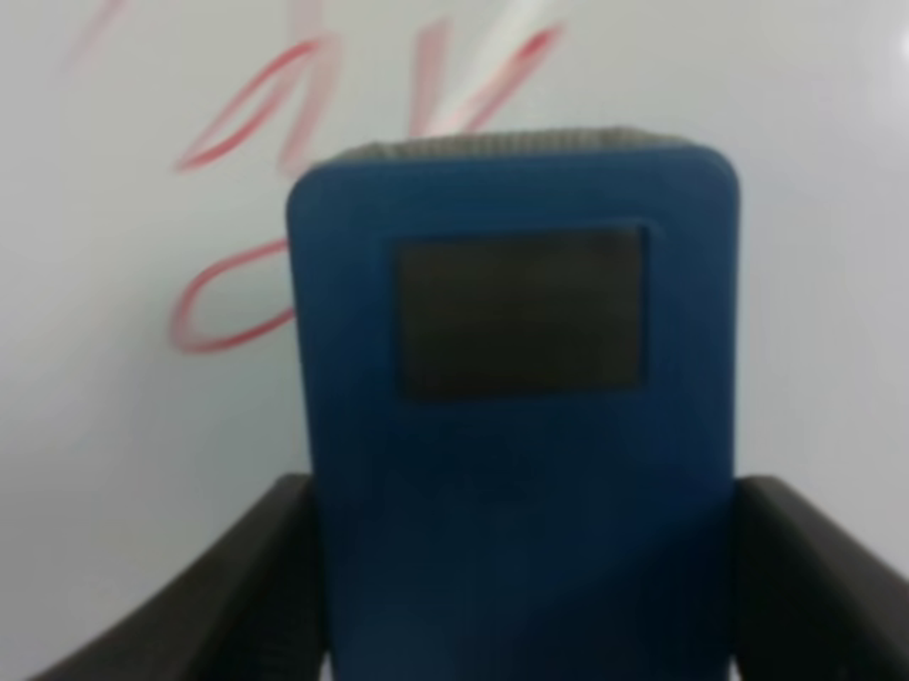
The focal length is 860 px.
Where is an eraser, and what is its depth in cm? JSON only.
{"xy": [519, 427], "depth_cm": 10.2}
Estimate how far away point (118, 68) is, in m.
0.216
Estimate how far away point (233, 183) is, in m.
0.216
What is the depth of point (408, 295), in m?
0.099
